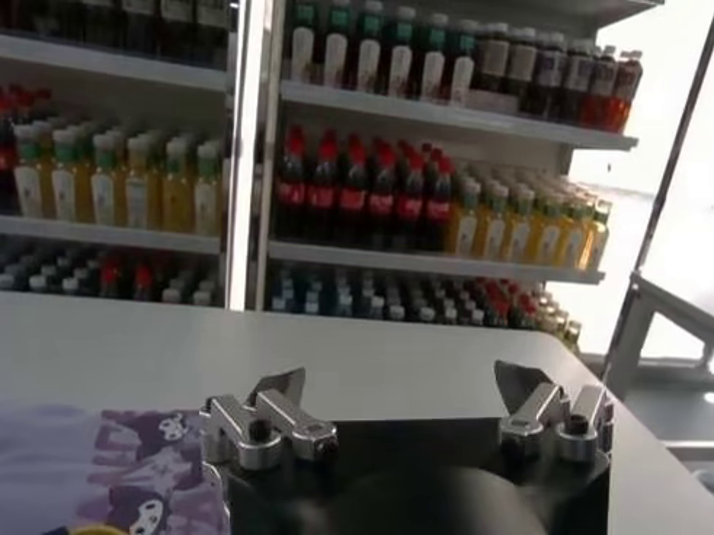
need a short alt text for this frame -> Gripper over a white table with shelves of bottled drinks behind it.
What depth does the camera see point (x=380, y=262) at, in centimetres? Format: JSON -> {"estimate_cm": 116.5}
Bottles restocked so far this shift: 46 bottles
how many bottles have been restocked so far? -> 46 bottles
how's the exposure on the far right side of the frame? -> blown out, very bright
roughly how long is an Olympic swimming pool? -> An Olympic swimming pool is 50 metres long.
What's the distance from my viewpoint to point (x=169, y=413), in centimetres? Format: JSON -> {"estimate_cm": 39.5}
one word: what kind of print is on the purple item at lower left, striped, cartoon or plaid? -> cartoon
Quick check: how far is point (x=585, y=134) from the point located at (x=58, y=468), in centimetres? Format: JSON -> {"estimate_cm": 118.9}
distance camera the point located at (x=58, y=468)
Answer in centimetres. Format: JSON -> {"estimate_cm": 32.2}
